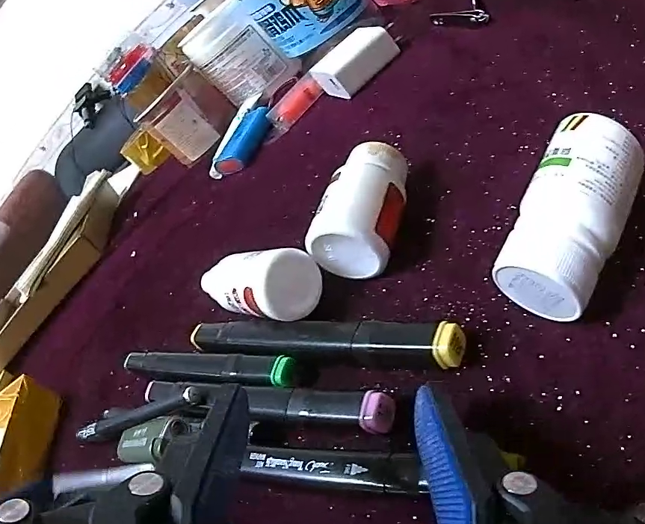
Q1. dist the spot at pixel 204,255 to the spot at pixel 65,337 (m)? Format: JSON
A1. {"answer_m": 0.236}

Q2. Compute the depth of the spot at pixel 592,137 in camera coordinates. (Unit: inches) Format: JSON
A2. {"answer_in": 4.7}

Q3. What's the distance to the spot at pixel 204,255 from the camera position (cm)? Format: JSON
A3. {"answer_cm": 31.8}

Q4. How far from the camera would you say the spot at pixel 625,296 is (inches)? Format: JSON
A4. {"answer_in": 4.7}

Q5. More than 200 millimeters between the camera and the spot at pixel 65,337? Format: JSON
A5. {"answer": true}

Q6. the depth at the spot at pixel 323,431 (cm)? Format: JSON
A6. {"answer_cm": 15.9}

